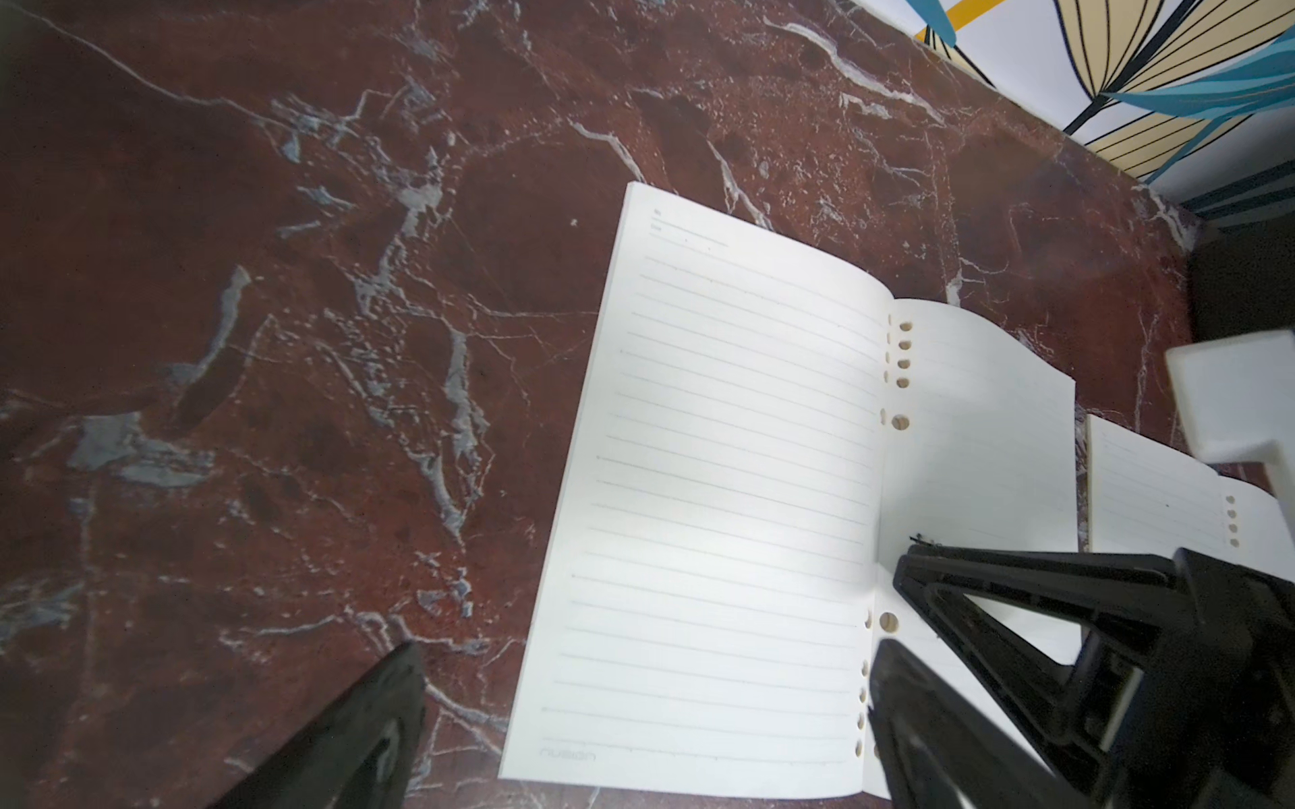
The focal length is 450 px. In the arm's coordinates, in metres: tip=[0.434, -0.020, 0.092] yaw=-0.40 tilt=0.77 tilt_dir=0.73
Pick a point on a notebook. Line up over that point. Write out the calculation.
Notebook: at (807, 419)
Spot straight below the gripper: (568, 597)
Error right in the image ≈ 0.107 m
Error up in the image ≈ 0.066 m
Image right, in the arm's axes = (cos(yaw), sin(yaw)) = (cos(-0.40), sin(-0.40)) = (0.921, -0.389)
Image up, in the arm's axes = (-sin(yaw), cos(yaw)) = (0.389, 0.921)
Move = error right × image right + error up × image up = 0.107 × (0.921, -0.389) + 0.066 × (0.389, 0.921) = (0.124, 0.019) m
Goal = tip + move = (0.434, -0.020) + (0.124, 0.019) = (0.558, -0.001) m
Distance to move = √(0.124² + 0.019²) = 0.125 m
Already lined up (within 0.02 m)? 0.125 ≥ 0.02, so no
